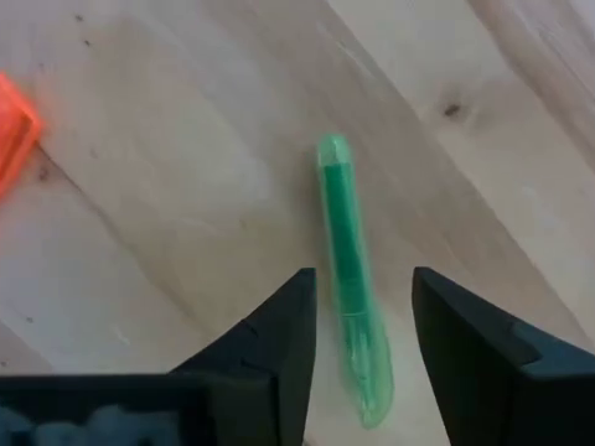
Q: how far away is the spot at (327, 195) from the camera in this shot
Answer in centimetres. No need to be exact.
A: roughly 12 centimetres
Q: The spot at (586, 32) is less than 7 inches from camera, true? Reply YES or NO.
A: YES
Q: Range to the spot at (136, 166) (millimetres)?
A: roughly 119 millimetres
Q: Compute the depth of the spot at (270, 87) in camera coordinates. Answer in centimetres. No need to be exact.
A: roughly 11 centimetres
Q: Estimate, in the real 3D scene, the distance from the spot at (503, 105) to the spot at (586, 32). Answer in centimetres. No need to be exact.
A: roughly 3 centimetres
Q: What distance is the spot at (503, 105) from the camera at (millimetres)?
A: roughly 113 millimetres
